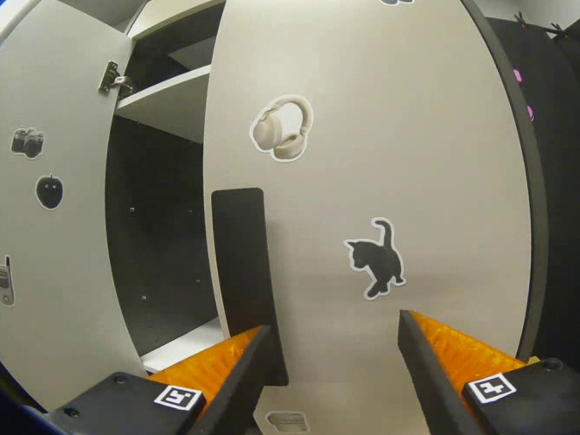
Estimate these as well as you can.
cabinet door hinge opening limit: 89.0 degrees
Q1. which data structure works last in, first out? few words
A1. a stack

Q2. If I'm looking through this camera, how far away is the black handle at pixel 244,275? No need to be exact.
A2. Estimated at 166 millimetres.

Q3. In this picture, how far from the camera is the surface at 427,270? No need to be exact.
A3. It's 163 millimetres away.

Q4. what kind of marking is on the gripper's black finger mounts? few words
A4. black and white square fiducial tags

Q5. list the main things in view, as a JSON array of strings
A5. ["cabinet doors", "cabinet shelf", "door hinge", "black strip on door", "stickers", "orange gripper fingers"]

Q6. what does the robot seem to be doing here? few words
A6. opening or closing a cabinet

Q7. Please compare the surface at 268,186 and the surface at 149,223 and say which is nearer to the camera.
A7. Looks like the surface at 268,186.

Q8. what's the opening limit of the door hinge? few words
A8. 89.0 degrees

